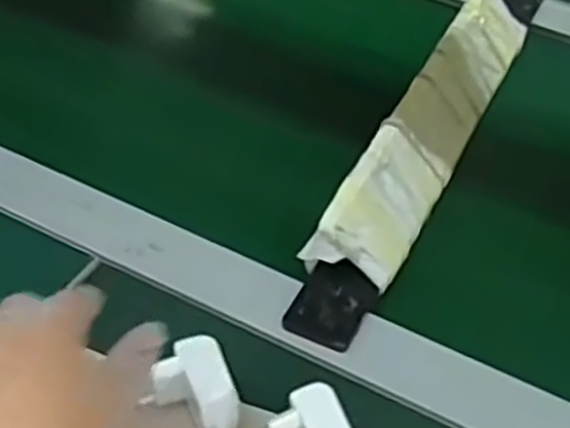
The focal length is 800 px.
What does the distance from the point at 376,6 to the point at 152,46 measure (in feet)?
1.526

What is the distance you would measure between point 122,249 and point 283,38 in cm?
114.2

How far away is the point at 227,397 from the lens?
0.471 meters

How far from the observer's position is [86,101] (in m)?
1.591

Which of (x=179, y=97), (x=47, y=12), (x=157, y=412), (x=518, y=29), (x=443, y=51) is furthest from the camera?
(x=179, y=97)

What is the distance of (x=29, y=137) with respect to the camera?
156.7 cm

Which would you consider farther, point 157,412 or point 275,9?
point 275,9

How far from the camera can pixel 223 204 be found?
172.9cm

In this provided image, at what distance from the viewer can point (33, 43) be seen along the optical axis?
1.505m

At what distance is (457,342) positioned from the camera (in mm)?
680

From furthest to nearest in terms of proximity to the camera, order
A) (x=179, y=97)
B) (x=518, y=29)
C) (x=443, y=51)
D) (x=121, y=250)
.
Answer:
(x=179, y=97), (x=518, y=29), (x=443, y=51), (x=121, y=250)

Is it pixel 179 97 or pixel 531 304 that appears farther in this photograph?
pixel 179 97

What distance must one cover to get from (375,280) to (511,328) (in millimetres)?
172

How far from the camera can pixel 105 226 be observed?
0.627 metres

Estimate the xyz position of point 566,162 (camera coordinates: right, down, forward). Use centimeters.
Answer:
(35.0, -6.5, 96.7)

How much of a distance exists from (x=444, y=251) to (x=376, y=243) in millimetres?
149

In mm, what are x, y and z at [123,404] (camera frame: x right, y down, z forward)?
(-75, 90, 389)

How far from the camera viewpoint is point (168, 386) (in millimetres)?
502

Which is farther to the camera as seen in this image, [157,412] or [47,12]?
[47,12]

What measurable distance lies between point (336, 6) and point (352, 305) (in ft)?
4.003

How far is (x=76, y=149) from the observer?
1.613 metres

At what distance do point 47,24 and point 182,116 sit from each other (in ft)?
1.003

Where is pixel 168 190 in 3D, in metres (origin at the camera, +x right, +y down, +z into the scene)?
(-0.236, -0.047, 1.698)
